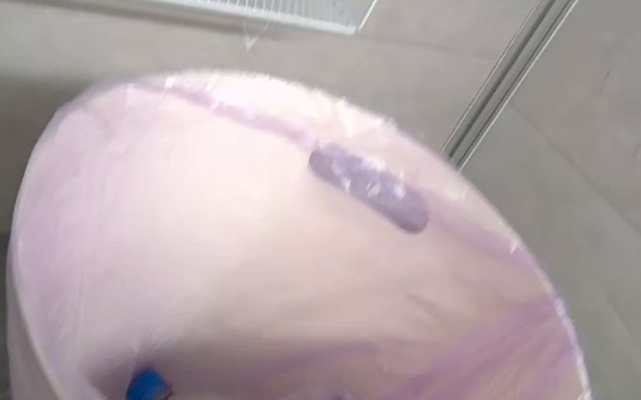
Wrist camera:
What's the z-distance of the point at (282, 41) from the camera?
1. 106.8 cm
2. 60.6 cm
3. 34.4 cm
2

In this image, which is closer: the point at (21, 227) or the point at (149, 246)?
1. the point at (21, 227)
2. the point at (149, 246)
1

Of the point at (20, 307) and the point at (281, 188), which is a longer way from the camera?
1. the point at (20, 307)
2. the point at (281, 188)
2

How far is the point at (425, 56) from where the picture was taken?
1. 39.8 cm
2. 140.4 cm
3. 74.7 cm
3

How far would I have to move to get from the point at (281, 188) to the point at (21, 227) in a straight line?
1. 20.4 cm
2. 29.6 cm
1

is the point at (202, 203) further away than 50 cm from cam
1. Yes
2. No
2

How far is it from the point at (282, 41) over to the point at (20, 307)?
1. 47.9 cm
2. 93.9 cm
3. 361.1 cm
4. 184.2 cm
1

